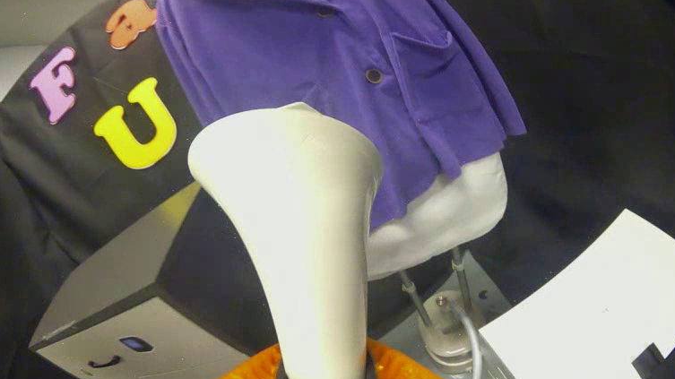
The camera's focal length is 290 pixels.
Locate the cream-white garment steamer and estimate the distance from the camera (millimeters). If it isn't there, say "skip". Answer: [303, 241], 105 mm
From where this photo was taken, how far away is point [376, 369]? Answer: approx. 94 mm
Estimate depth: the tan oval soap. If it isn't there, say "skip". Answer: skip
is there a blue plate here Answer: no
